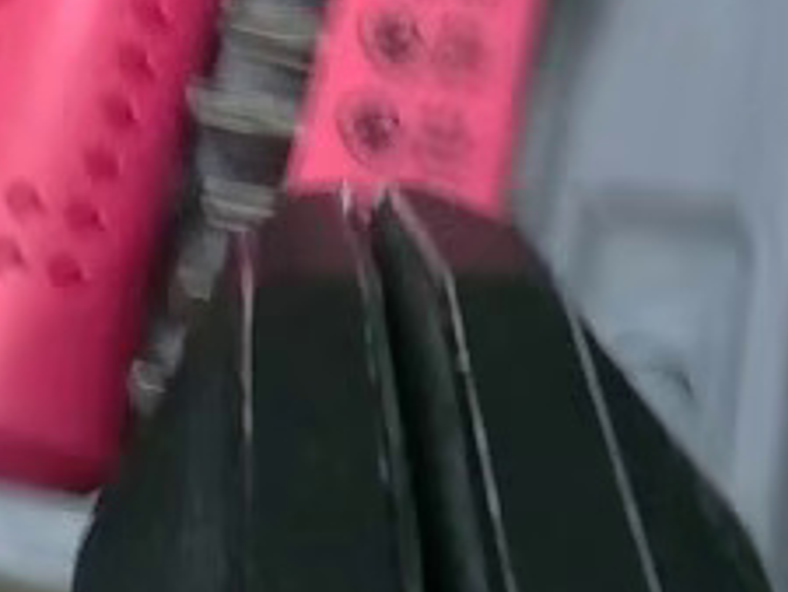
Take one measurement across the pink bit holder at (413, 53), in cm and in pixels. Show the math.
True span ≈ 1.6 cm
Opposite edges: (320, 36), (526, 74)
Span in pixels = √((526 - 320)² + (74 - 36)²) = 209 px
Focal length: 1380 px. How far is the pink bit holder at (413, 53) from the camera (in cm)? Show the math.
Depth = focal length · true span / span in pixels = 1380 · 1.6 / 209 = 10.6 cm
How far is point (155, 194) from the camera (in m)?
0.108
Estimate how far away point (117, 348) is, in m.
0.104
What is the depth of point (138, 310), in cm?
10.6
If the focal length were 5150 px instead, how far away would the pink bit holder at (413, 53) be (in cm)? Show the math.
Depth = focal length · true span / span in pixels = 5150 · 1.6 / 209 = 39.4 cm
